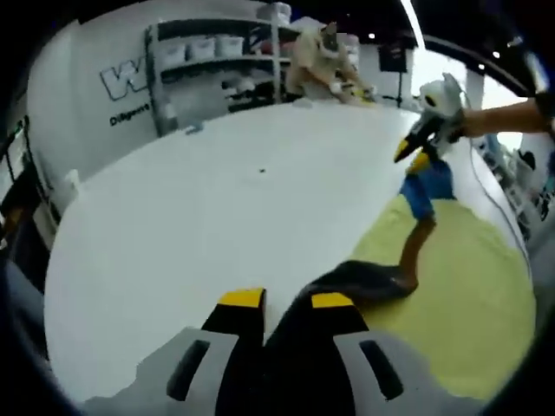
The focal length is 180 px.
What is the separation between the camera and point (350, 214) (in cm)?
21.8

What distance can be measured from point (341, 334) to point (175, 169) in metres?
0.398

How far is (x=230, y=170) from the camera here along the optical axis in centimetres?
31.9

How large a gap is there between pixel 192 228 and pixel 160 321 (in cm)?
12.0

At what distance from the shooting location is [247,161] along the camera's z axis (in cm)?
34.4

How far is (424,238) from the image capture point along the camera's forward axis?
0.170 m

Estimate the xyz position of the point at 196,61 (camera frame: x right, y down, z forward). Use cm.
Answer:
(-84.1, -144.9, 124.9)

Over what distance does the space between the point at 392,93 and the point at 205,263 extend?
5.302m

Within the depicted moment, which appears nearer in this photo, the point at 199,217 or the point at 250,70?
the point at 199,217

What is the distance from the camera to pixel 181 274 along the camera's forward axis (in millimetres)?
156

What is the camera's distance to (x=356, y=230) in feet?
0.649

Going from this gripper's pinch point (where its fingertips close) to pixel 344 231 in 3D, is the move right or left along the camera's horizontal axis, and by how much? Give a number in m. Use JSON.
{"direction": "right", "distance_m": 0.073}

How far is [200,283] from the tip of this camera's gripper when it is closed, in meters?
0.078

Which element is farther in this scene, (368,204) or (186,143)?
(186,143)

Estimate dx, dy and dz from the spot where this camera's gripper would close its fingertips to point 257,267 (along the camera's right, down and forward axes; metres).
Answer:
(-0.019, 0.005, 0.041)

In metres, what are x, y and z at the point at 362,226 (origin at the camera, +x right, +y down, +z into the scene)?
(0.094, 0.021, 0.201)

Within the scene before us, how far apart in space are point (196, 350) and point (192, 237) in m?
0.162

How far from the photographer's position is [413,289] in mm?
124

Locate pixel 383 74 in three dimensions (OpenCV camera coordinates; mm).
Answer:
(2632, -3427, 3263)

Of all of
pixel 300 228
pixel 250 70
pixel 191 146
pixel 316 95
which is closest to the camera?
pixel 300 228

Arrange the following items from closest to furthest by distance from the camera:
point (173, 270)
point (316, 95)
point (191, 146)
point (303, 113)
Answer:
point (173, 270) < point (191, 146) < point (303, 113) < point (316, 95)

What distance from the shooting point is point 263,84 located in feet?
7.267

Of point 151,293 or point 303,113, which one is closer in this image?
point 151,293

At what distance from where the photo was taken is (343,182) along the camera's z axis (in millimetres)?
277

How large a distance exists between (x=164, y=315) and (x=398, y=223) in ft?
0.877

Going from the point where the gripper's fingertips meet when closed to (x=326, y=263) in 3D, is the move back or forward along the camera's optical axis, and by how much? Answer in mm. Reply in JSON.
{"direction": "forward", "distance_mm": 41}

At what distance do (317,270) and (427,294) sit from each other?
0.381 feet
